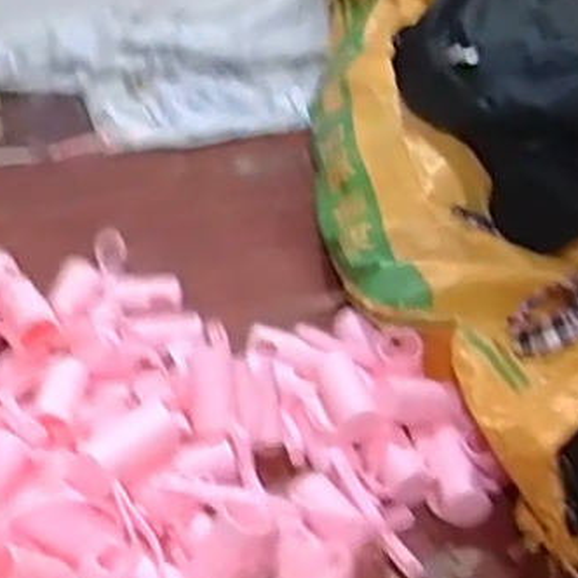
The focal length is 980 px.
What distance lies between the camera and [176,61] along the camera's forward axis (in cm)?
115.1

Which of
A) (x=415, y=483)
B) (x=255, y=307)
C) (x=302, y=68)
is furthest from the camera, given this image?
(x=302, y=68)

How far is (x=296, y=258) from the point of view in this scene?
2.921 feet

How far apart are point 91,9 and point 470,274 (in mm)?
648

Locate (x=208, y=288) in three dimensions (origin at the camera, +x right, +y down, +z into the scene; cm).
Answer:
(-7.3, -0.1, 88.6)

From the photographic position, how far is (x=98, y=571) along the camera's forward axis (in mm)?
544

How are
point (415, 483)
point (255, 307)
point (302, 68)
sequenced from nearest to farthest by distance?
point (415, 483)
point (255, 307)
point (302, 68)

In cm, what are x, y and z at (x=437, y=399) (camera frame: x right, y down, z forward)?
(10.2, 7.5, 67.2)

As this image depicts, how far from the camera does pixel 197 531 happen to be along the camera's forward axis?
588 mm

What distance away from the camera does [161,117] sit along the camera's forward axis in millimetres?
1092

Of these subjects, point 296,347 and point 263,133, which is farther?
point 263,133

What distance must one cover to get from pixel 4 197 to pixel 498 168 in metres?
0.49

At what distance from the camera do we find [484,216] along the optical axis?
0.78 metres

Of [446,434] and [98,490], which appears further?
[446,434]

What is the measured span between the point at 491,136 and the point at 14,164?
517mm

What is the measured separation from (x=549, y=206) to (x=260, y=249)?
0.931 ft

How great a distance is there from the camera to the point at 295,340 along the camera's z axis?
2.407 feet

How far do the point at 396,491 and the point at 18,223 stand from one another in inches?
19.28

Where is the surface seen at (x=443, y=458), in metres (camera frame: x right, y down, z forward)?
(0.101, 0.110, 0.641)

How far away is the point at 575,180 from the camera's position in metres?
0.71

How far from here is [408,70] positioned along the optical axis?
802 mm

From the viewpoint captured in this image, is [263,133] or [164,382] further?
[263,133]

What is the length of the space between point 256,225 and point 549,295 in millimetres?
331
